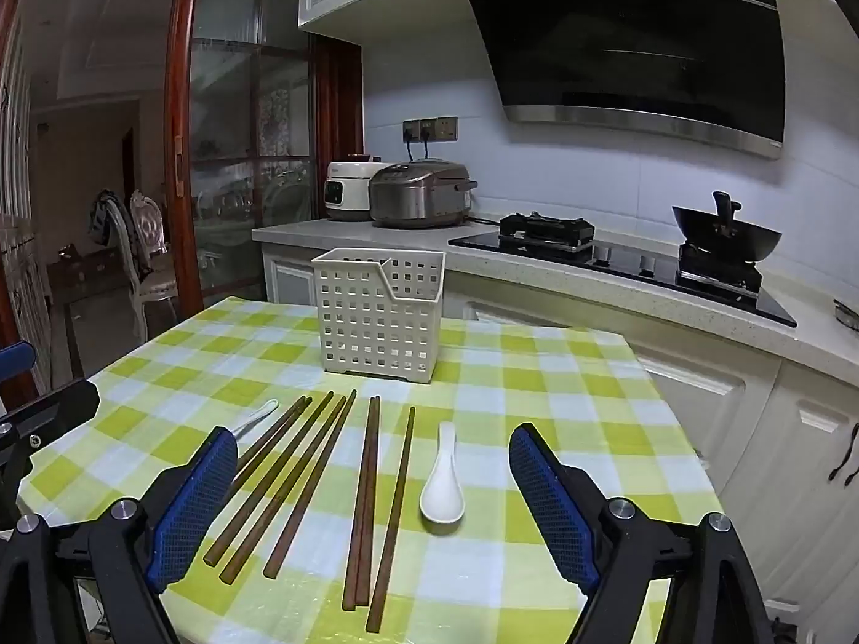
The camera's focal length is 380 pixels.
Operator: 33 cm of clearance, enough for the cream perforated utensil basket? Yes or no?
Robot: yes
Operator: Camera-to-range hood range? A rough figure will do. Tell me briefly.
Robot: The range hood sits 63 cm from the camera.
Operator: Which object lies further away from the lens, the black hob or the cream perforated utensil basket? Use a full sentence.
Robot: When the black hob and the cream perforated utensil basket are compared by camera distance, the farther is the black hob.
